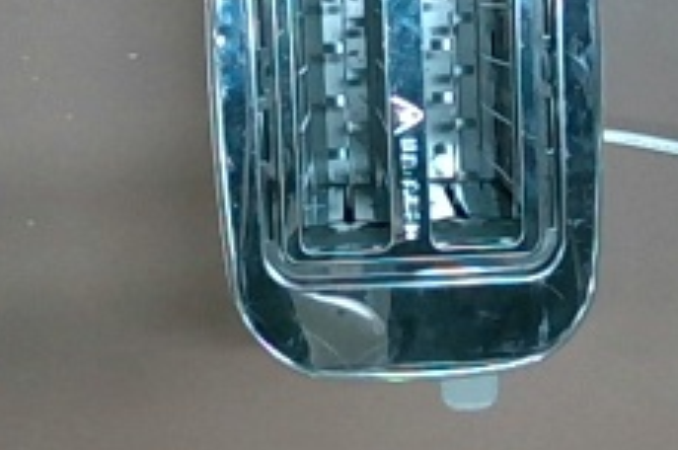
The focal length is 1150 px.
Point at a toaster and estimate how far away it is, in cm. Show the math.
Position in the image: (407, 90)
Edges: (208, 65), (599, 65)
Apparent span = 599 - 208 = 391 px
Real span ~ 15.4 cm
Distance from the camera = focal length * real span / apparent span = 1150 * 15.4 / 391 = 45.3 cm
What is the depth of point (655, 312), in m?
0.642
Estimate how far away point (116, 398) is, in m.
0.646
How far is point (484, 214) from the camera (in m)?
0.475
